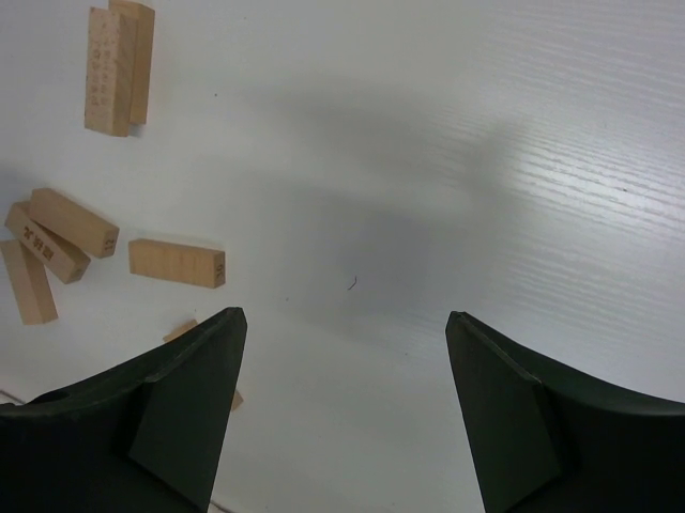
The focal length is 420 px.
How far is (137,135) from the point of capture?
30.3cm

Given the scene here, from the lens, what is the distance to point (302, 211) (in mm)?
276

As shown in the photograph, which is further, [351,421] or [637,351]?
[351,421]

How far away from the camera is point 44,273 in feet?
1.184

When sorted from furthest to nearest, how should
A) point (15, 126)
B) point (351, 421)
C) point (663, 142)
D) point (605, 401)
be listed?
point (15, 126)
point (351, 421)
point (663, 142)
point (605, 401)

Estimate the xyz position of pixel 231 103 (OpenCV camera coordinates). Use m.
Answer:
(-0.078, -0.104, 0.275)

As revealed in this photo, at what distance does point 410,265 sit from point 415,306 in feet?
0.087

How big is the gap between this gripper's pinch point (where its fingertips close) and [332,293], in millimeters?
135

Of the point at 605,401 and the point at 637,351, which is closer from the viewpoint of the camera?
the point at 605,401

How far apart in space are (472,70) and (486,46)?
13mm

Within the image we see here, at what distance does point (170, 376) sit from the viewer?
0.089m

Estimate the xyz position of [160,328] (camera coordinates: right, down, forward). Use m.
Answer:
(-0.153, 0.054, 0.337)

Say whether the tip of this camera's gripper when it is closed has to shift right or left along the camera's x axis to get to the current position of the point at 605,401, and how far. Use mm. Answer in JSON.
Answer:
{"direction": "right", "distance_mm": 46}

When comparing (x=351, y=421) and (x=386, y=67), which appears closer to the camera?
(x=386, y=67)

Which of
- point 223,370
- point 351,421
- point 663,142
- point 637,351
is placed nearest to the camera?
point 223,370

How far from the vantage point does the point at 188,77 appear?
0.920 feet

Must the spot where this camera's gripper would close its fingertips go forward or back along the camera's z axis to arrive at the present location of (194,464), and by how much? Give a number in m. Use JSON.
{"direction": "back", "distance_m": 0.047}

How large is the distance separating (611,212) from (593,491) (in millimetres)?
199

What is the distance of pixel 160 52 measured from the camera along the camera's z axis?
0.929ft

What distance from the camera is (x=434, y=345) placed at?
269 mm

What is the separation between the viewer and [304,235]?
0.919ft

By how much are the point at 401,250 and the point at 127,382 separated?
0.197 metres

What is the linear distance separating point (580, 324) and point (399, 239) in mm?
115

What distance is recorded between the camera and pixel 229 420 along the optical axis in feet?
1.100

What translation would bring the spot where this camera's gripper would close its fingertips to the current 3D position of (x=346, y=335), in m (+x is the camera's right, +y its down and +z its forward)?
(0.000, 0.028, 0.138)

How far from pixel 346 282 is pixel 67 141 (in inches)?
9.67

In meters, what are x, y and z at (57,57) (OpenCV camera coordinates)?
(-0.218, -0.152, 0.309)
